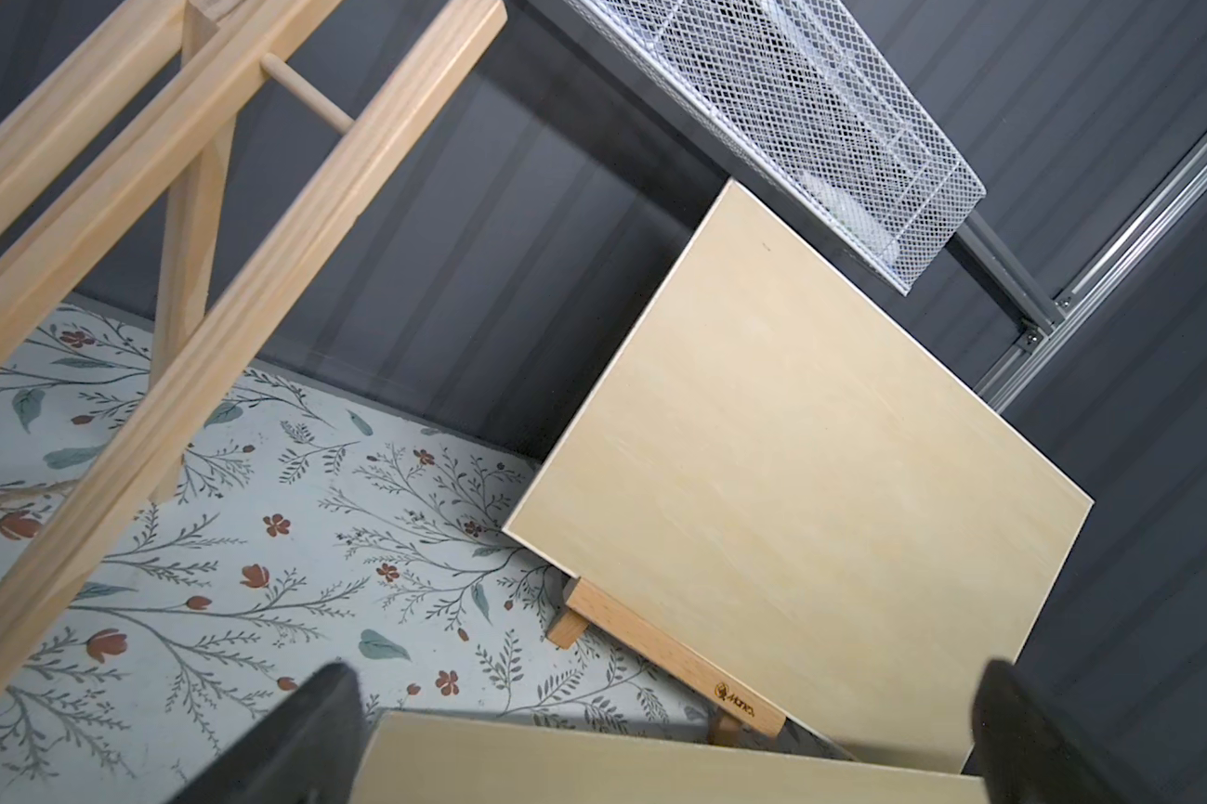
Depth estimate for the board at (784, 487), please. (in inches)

From the viewpoint of this photo, the board at (784, 487) is 19.4 in away.

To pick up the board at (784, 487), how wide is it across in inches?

The span of the board at (784, 487) from edge to edge is 11.6 in.

